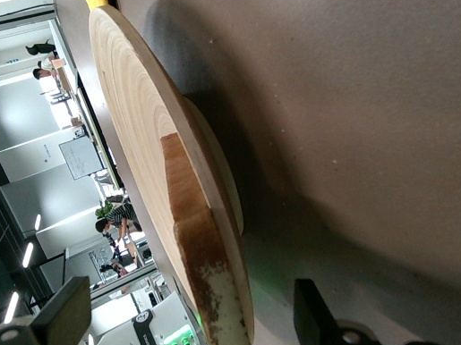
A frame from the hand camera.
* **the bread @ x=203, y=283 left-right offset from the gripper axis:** 5mm right.
